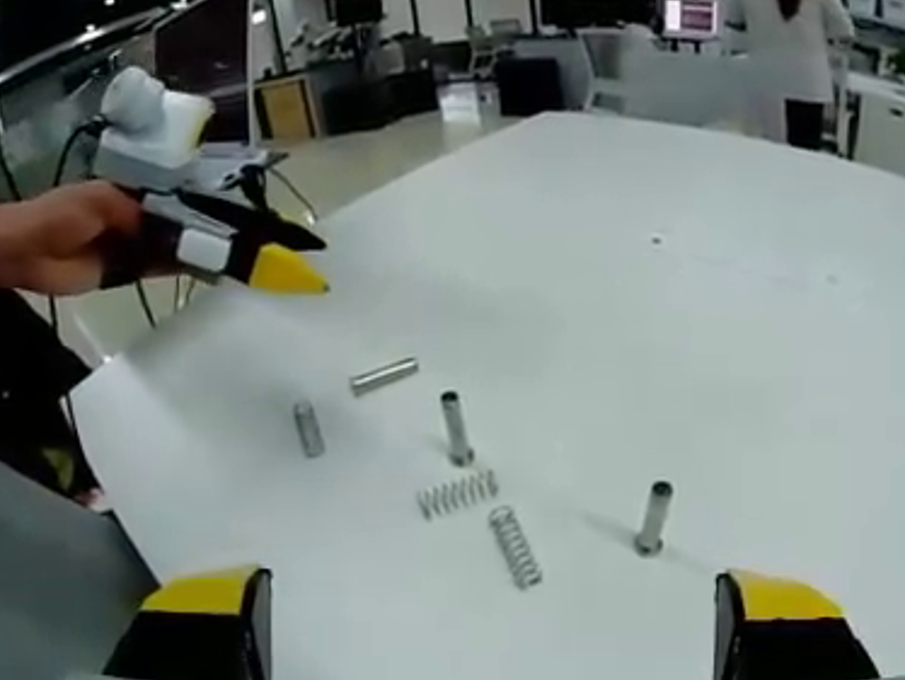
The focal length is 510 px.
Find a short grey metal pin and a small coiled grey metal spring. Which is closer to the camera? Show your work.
Short grey metal pin: at (647, 540), depth ≈ 27.1 cm
Small coiled grey metal spring: at (448, 497), depth ≈ 32.8 cm
Depths: 27.1 < 32.8
Answer: short grey metal pin
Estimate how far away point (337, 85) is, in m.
4.553
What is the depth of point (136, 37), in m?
4.155
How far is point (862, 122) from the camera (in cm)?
193.0
